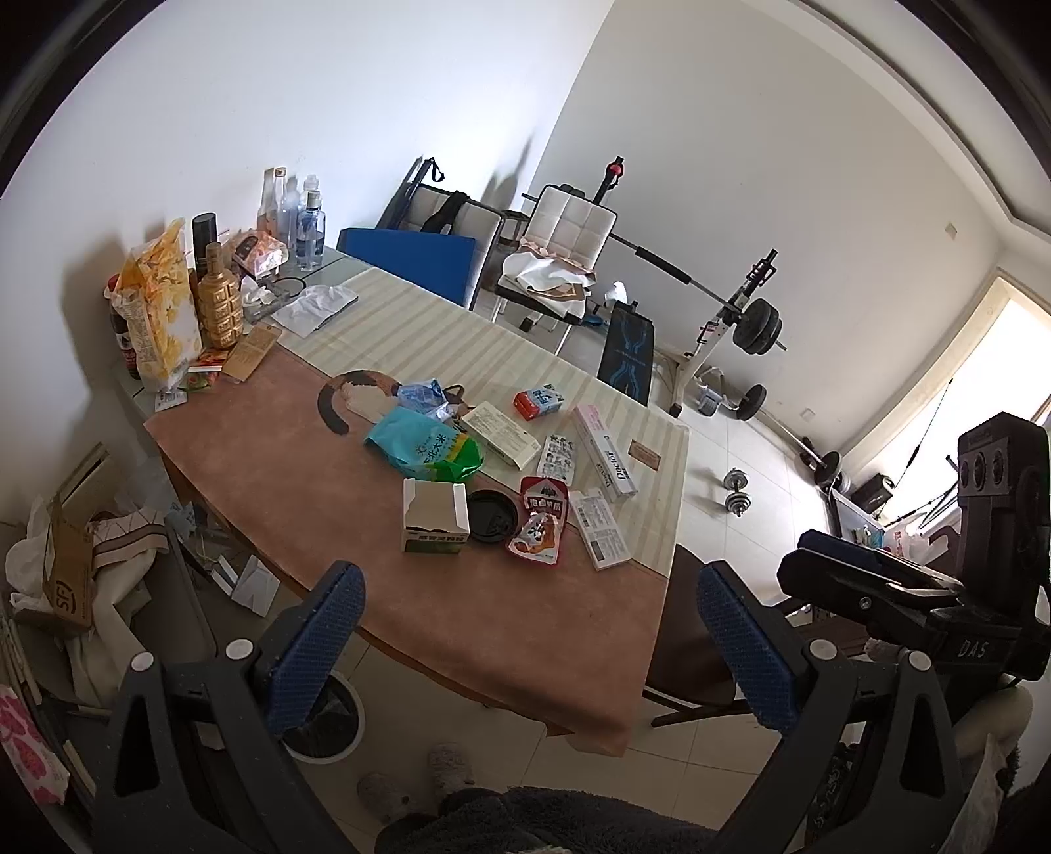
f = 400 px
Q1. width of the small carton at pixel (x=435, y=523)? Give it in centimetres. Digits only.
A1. 8.0

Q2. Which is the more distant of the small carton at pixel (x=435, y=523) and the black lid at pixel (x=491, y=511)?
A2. black lid

